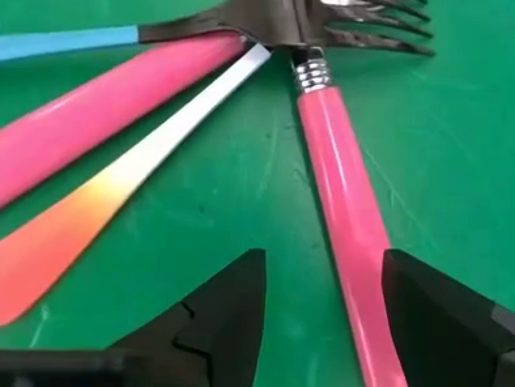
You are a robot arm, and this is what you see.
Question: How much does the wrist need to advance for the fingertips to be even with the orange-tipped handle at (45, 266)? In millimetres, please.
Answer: Around 11 mm

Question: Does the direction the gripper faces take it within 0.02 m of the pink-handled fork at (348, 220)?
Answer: Yep

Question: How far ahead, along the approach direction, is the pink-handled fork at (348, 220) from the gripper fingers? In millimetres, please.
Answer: Around 19 mm

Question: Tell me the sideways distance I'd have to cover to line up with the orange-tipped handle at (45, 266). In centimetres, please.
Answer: Left: 8.1 cm

